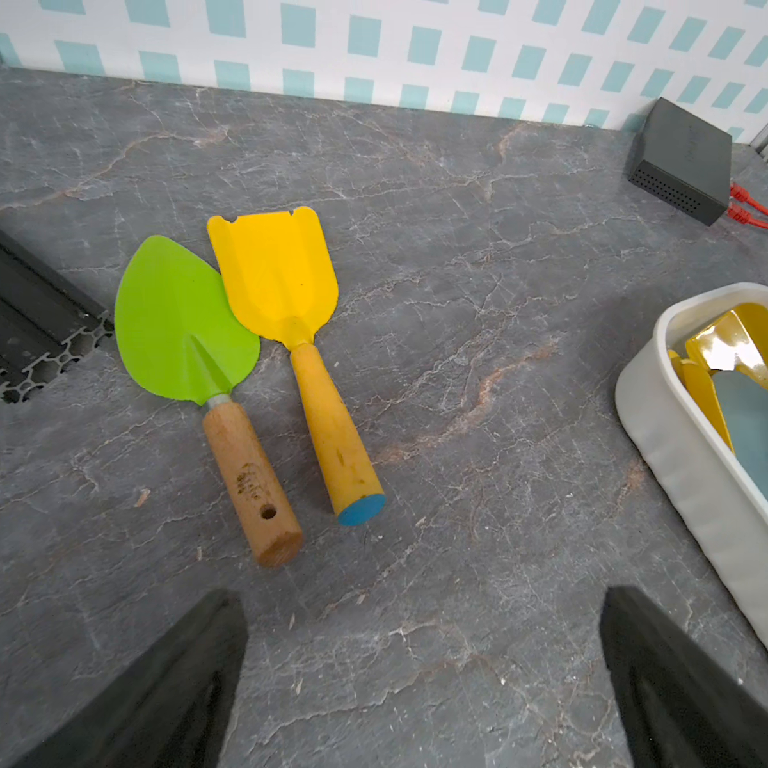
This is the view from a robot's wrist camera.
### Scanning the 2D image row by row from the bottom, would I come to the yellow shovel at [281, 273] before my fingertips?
No.

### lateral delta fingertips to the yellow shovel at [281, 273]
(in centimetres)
9 cm to the left.

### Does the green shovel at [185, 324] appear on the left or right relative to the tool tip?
Left.

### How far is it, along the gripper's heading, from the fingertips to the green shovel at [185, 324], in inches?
7 in.

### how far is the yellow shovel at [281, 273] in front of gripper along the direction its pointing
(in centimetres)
22 cm.

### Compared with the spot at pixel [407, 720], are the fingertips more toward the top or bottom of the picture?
Top.

